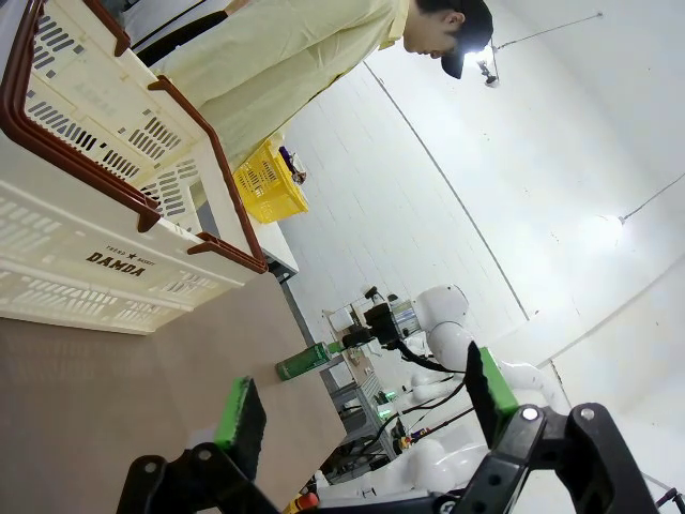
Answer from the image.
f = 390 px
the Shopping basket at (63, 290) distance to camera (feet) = 0.9
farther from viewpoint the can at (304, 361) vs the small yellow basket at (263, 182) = small yellow basket
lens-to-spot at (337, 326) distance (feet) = 9.2
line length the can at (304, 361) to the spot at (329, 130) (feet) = 14.9
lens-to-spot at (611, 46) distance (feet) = 11.8
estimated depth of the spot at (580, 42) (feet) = 12.7
